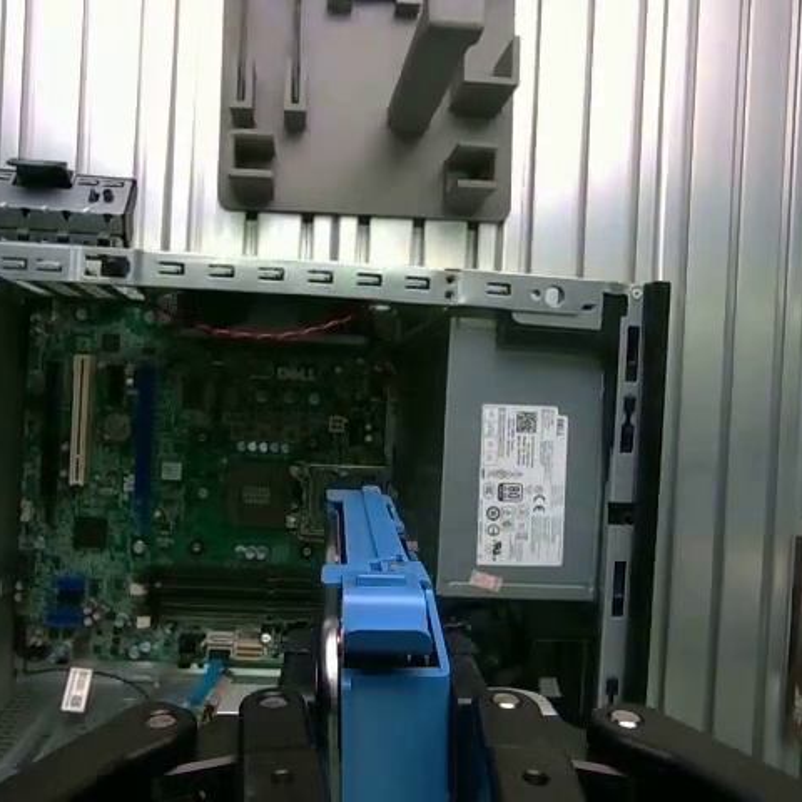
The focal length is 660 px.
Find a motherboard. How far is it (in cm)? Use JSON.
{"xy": [221, 450], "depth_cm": 44.9}
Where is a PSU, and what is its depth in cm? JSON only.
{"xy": [520, 466], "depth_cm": 31.9}
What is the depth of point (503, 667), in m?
0.466
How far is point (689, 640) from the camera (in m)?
0.490
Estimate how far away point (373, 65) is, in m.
0.464
